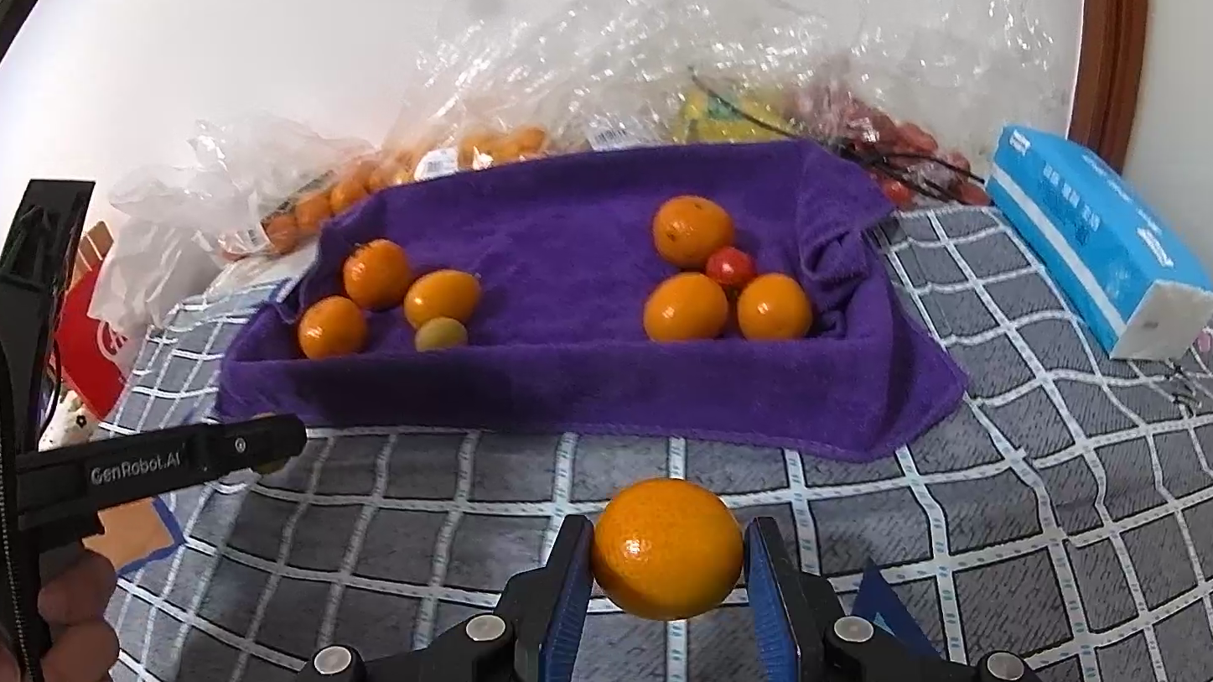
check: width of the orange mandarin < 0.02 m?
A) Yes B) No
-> B
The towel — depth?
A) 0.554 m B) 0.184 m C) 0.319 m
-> C
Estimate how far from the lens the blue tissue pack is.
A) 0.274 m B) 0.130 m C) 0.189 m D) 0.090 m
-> C
